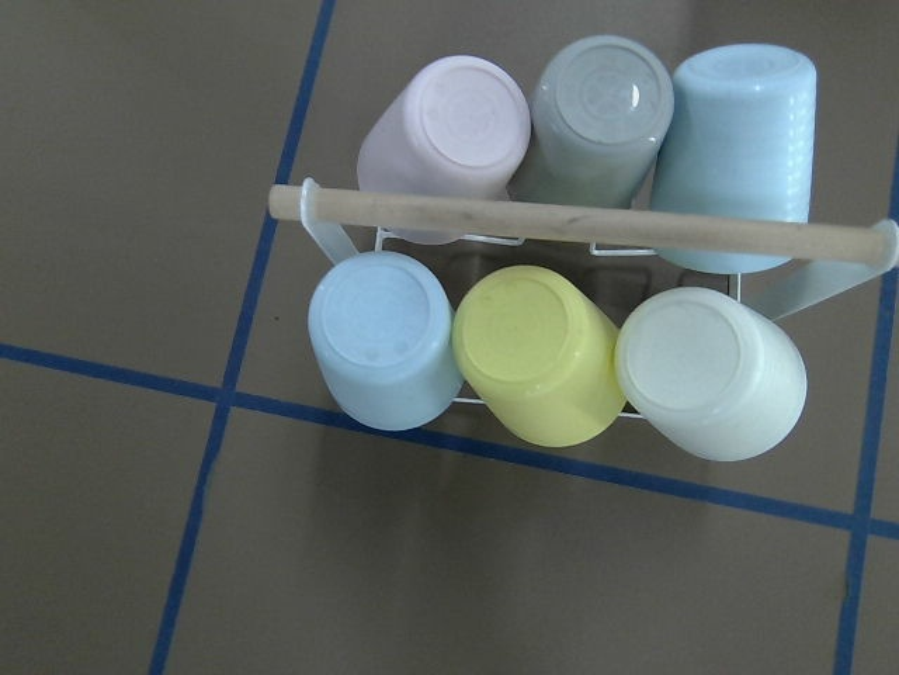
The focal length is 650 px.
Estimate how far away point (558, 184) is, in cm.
29.2
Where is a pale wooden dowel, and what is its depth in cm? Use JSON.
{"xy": [398, 211], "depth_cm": 25.0}
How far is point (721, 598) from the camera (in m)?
0.389
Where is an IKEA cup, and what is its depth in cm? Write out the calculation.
Location: (379, 310)
Edges: (315, 352), (449, 330)
Size in pixels = √((449 − 315)² + (352 − 330)²) = 136 px
Actual size ≈ 5.4 cm
Distance = focal length × actual size / size in pixels = 650 × 5.4 / 136 = 25.8 cm
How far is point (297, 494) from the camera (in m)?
0.413
